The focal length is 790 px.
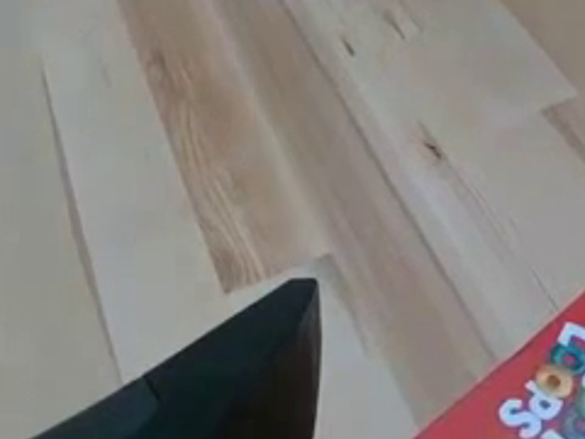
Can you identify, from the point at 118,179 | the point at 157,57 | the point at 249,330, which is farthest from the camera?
the point at 157,57

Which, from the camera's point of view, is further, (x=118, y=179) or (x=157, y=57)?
(x=157, y=57)

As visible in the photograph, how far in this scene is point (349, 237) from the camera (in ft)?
1.052

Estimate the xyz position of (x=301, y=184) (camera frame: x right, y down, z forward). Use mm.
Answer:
(5, -15, 341)

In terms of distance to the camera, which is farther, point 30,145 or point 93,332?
point 30,145

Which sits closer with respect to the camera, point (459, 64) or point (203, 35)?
point (459, 64)

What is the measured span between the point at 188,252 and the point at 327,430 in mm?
97

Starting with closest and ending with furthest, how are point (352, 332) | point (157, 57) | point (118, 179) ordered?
point (352, 332)
point (118, 179)
point (157, 57)

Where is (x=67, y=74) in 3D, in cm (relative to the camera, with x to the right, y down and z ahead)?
(-10.9, -7.2, 40.7)

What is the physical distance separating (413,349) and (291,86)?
0.150 meters

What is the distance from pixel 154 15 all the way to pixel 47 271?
0.511 ft

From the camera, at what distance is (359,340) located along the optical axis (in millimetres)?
294

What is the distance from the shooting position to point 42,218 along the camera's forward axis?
35.5 cm

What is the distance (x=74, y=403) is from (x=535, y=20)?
0.880 feet

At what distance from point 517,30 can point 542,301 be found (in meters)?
0.153

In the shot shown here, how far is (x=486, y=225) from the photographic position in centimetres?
31.2

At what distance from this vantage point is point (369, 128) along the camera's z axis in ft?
1.160

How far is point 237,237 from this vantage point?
33.1 cm

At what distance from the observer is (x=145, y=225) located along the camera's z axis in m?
0.343

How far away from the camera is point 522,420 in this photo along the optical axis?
0.453 feet

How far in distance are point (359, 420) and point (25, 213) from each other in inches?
6.89

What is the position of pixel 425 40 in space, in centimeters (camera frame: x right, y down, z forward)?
(6.6, -8.9, 38.1)

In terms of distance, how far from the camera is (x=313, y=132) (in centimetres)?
35.7
